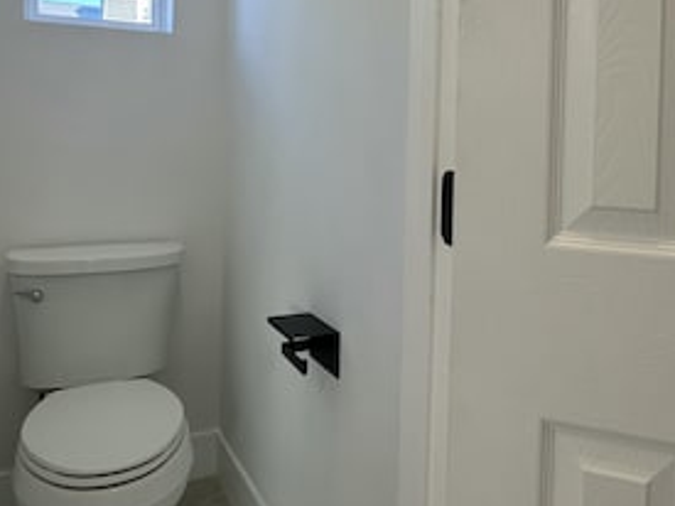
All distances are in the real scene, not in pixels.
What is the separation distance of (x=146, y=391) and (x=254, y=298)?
367 millimetres

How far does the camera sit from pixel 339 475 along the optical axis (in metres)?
1.36

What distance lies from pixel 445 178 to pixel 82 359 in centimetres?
146

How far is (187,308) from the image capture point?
2164 mm

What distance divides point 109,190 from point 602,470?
1.69 metres

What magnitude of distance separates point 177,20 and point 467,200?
157 cm

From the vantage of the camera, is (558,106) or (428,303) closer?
(558,106)

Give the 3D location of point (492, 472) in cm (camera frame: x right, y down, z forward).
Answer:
(19, 25, 77)

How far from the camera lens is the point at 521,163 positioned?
667mm

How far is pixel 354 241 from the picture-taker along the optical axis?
1.23 m

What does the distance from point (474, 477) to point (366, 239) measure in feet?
1.66

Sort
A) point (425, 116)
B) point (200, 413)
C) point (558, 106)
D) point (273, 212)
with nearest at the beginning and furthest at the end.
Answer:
point (558, 106) → point (425, 116) → point (273, 212) → point (200, 413)

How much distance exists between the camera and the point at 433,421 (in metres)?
0.84

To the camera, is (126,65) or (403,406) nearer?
(403,406)

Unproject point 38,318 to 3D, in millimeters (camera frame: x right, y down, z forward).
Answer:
(-831, 153, 1840)

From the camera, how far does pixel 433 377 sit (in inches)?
32.3

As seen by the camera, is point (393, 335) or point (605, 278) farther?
point (393, 335)

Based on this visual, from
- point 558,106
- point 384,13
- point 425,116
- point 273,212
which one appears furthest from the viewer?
point 273,212

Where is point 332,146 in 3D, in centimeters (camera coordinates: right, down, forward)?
(-1, -25, 131)

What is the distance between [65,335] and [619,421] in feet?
5.23

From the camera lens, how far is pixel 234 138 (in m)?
1.98

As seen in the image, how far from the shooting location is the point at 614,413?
66cm

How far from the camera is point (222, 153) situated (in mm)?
2079
